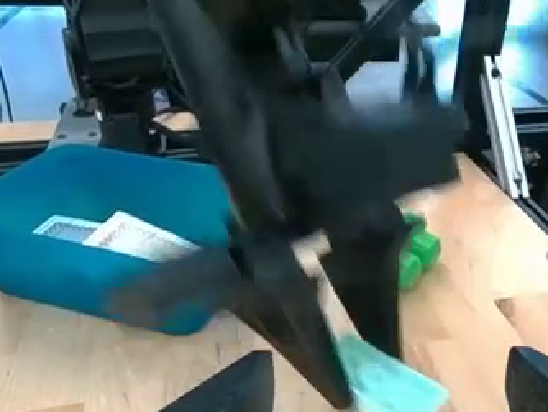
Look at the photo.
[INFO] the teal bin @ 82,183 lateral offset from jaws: 22 centimeters to the left
